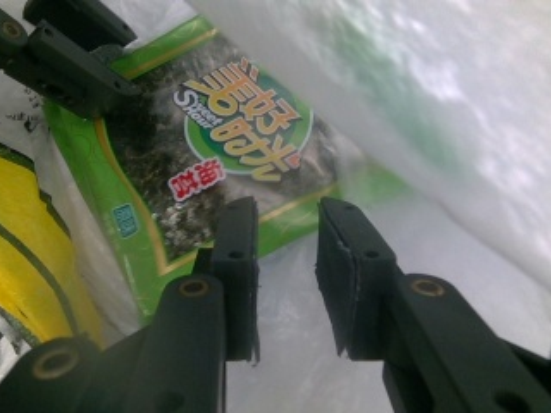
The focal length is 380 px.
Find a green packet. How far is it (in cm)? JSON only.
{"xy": [221, 140], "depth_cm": 15.1}
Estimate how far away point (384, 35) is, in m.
0.181
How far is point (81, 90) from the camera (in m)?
0.142
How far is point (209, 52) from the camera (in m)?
0.161
